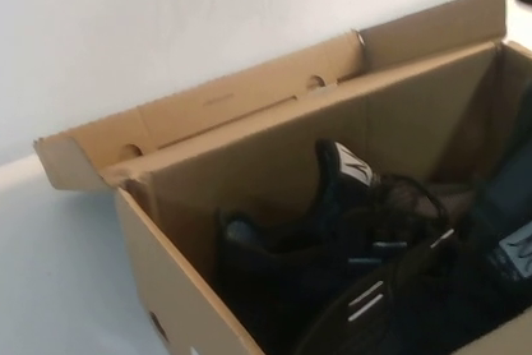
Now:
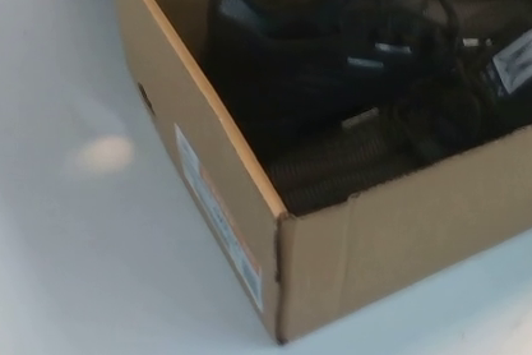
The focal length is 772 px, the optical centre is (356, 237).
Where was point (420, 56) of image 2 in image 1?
[413, 247]
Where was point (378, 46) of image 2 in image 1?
[375, 244]
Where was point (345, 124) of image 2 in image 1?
[351, 318]
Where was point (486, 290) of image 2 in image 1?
out of view
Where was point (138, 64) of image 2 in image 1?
[151, 294]
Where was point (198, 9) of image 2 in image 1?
[204, 235]
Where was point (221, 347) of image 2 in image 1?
out of view
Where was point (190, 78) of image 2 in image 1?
[205, 303]
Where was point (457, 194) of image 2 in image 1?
out of view
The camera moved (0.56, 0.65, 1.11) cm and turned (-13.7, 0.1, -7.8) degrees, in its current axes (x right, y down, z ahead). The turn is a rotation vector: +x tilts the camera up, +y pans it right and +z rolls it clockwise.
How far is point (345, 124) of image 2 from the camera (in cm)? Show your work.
Match in image 1: (351, 318)
Lens distortion: small
With the camera's turn undone = (351, 318) rotated by (13.7, -0.1, 7.8) degrees = (351, 132)
Disparity in y = 132 - 124 = 8 px, too small to triangulate
Depth: about 48.3 cm
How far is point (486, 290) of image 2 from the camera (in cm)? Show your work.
Match in image 1: out of view, so can't triangulate
Depth: about 46.7 cm
